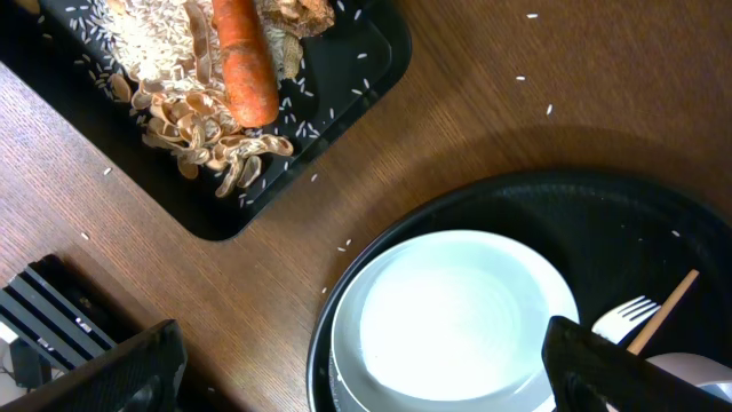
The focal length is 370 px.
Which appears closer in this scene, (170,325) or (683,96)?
(170,325)

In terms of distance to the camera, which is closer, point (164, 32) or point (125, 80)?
point (164, 32)

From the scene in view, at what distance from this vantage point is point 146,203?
284mm

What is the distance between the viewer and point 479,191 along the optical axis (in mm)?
260

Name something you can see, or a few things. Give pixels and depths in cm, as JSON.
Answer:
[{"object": "carrot", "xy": [244, 57], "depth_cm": 21.6}, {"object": "flat black tray", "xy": [366, 57], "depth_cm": 24.6}]

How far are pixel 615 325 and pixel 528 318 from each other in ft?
0.227

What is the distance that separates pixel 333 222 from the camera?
0.928 ft

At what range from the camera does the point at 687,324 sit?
0.947ft

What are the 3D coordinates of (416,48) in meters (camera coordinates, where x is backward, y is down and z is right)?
(-0.246, -0.105, 0.033)

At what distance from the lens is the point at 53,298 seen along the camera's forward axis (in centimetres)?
29.4

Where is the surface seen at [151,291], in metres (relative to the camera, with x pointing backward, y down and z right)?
(-0.306, 0.070, -0.179)

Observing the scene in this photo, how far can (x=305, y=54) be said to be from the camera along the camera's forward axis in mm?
247

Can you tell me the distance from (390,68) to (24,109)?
0.875 feet

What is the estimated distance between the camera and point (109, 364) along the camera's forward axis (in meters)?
0.070

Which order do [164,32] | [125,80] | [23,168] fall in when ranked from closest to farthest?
[164,32] < [125,80] < [23,168]

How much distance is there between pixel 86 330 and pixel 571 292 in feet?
1.268

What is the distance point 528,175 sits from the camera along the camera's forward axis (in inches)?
10.12

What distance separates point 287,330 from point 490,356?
0.556 ft
